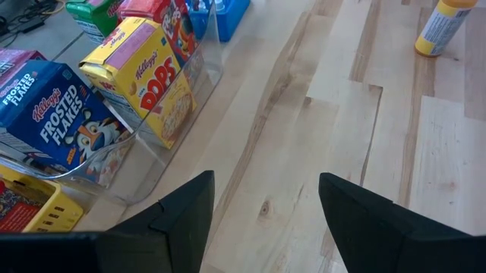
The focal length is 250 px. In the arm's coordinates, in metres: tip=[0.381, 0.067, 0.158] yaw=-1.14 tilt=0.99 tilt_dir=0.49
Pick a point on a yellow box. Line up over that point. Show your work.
Yellow box: pixel (130, 67)
Going straight down, the gripper lands at: (271, 253)
Gap right in the picture ~ -0.110 m
Gap up in the picture ~ 0.121 m
Picture right, in the arm's axes = (cos(yaw), sin(yaw)) = (cos(-1.14), sin(-1.14)) = (0.418, -0.909)
Picture up, in the arm's axes = (-sin(yaw), cos(yaw)) = (0.909, 0.418)
Move = gap right * picture right + gap up * picture up = -0.110 * (0.418, -0.909) + 0.121 * (0.909, 0.418) = (0.064, 0.151) m
Goal = tip + move = (0.381, 0.067) + (0.064, 0.151) = (0.445, 0.218) m
Length of the move = sqrt(0.064**2 + 0.151**2) = 0.164 m
Lined up before the move (within 0.02 m)? 0.164 >= 0.02, so no
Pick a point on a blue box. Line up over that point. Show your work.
Blue box: pixel (59, 124)
Going straight down, the gripper lands at: (271, 253)
Gap right in the picture ~ -0.180 m
Gap up in the picture ~ 0.086 m
Picture right, in the arm's axes = (cos(yaw), sin(yaw)) = (cos(-1.14), sin(-1.14)) = (0.418, -0.909)
Picture up, in the arm's axes = (-sin(yaw), cos(yaw)) = (0.909, 0.418)
Move = gap right * picture right + gap up * picture up = -0.180 * (0.418, -0.909) + 0.086 * (0.909, 0.418) = (0.003, 0.200) m
Goal = tip + move = (0.381, 0.067) + (0.003, 0.200) = (0.384, 0.267) m
Length of the move = sqrt(0.003**2 + 0.200**2) = 0.200 m
Lined up before the move (within 0.02 m)? 0.200 >= 0.02, so no
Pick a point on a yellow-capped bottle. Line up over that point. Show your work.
Yellow-capped bottle: pixel (434, 45)
Going straight down, the gripper lands at: (271, 253)
Gap right in the picture ~ 0.221 m
Gap up in the picture ~ 0.231 m
Picture right, in the arm's axes = (cos(yaw), sin(yaw)) = (cos(-1.14), sin(-1.14)) = (0.418, -0.909)
Picture up, in the arm's axes = (-sin(yaw), cos(yaw)) = (0.909, 0.418)
Move = gap right * picture right + gap up * picture up = 0.221 * (0.418, -0.909) + 0.231 * (0.909, 0.418) = (0.302, -0.104) m
Goal = tip + move = (0.381, 0.067) + (0.302, -0.104) = (0.683, -0.037) m
Length of the move = sqrt(0.302**2 + (-0.104)**2) = 0.319 m
Lined up before the move (within 0.02 m)? 0.319 >= 0.02, so no
